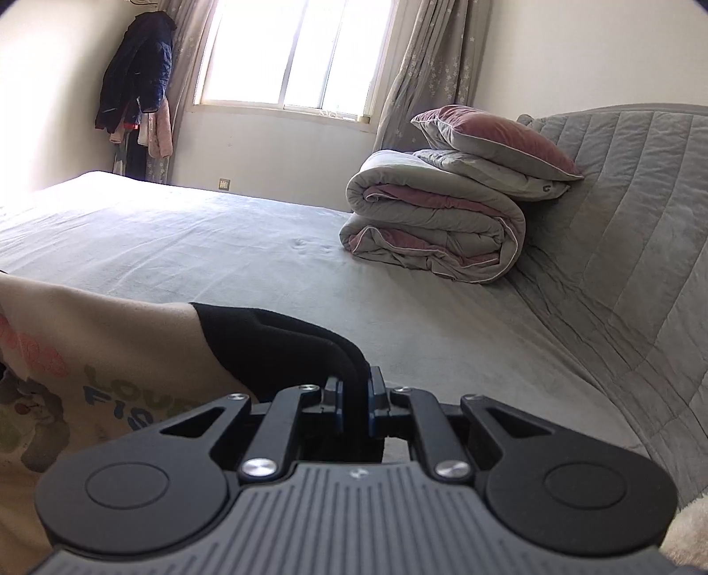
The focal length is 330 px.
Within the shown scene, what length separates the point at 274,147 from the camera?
7.039ft

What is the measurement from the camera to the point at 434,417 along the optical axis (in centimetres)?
7.7

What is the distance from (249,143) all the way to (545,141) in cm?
201.9

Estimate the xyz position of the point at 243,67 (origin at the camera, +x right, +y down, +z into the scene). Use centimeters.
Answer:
(-86.3, -172.9, 197.9)

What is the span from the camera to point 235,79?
2012 mm

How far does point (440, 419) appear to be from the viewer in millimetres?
76

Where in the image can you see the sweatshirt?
(110, 349)

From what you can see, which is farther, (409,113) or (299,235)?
(409,113)

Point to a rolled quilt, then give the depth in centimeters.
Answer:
(433, 230), 84.3 centimeters

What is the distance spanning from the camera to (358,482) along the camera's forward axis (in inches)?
2.09

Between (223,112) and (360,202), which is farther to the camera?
(223,112)

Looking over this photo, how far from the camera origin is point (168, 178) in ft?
7.053

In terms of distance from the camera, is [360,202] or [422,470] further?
[360,202]

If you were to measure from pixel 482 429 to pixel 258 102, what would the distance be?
2561 millimetres

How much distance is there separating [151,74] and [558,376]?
257.3cm

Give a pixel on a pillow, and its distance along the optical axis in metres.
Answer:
(491, 132), 0.705 metres

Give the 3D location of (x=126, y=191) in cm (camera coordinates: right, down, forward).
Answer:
(-93.4, -41.8, 105.8)

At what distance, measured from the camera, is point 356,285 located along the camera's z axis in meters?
0.686

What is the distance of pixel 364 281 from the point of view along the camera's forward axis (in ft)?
2.346

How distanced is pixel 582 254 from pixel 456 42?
197.8 cm
